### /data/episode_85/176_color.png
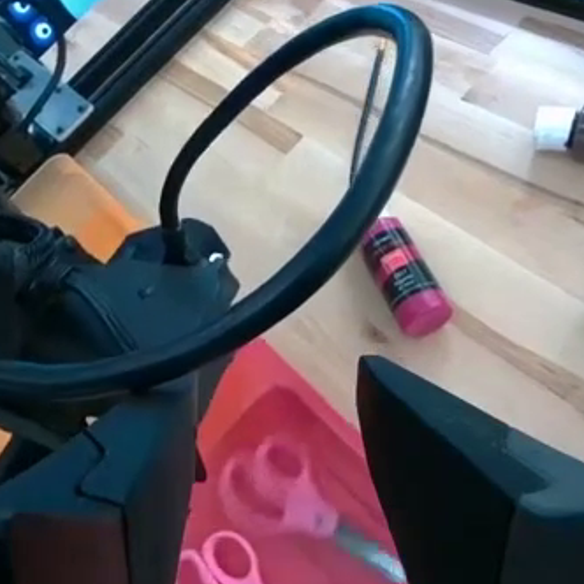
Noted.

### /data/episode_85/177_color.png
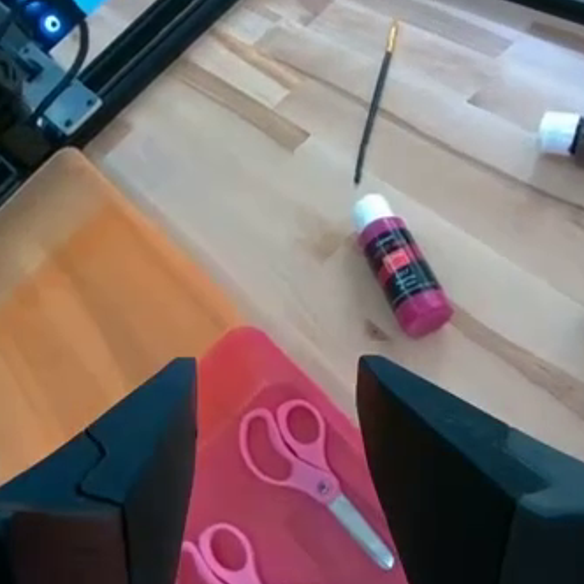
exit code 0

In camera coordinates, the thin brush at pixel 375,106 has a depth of 464 millimetres.
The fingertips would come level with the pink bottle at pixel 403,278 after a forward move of 238 millimetres.
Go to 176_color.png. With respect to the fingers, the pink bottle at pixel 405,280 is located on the right.
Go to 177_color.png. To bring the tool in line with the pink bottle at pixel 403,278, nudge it right.
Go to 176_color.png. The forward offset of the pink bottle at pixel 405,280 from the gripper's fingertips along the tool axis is 233 millimetres.
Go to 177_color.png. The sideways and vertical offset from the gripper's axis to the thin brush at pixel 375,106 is 102 millimetres right and 33 millimetres up.
